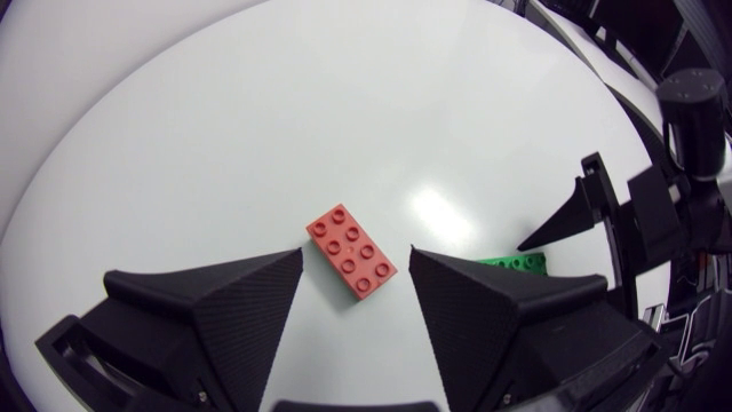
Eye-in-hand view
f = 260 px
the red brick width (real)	32mm
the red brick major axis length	63mm
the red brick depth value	172mm
